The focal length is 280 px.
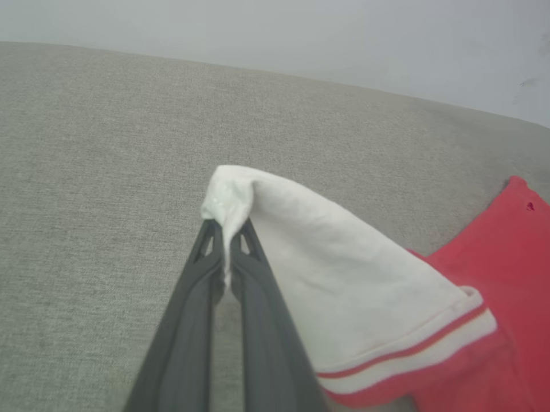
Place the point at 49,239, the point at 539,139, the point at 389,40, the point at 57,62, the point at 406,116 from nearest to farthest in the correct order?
the point at 49,239, the point at 57,62, the point at 406,116, the point at 539,139, the point at 389,40

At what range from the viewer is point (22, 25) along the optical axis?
1.448 feet

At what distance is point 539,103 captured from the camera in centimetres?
73.4

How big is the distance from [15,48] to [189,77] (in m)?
0.240

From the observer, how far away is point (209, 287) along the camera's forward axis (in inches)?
2.78

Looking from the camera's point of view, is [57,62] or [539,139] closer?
[57,62]

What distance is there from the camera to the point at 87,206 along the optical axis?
176 millimetres

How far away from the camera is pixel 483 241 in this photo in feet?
0.809

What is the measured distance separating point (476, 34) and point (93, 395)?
81.1cm

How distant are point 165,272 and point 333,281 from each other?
10.1 centimetres

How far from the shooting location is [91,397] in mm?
125

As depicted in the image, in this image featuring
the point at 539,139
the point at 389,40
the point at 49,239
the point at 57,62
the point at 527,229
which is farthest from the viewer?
the point at 389,40

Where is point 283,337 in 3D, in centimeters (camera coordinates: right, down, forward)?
(0.2, 2.9, 6.2)

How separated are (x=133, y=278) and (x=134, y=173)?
86 mm

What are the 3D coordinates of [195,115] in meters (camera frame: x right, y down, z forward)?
(-0.080, -0.092, 0.271)

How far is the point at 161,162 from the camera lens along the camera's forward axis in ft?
0.715

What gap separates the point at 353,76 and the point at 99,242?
2.019ft

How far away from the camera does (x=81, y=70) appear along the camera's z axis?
293 mm

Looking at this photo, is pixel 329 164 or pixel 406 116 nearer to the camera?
pixel 329 164

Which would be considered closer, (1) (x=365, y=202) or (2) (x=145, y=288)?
(2) (x=145, y=288)

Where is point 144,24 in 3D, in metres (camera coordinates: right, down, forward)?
(-0.241, -0.339, 0.479)

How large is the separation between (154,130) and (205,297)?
218mm

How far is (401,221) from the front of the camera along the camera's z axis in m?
0.244
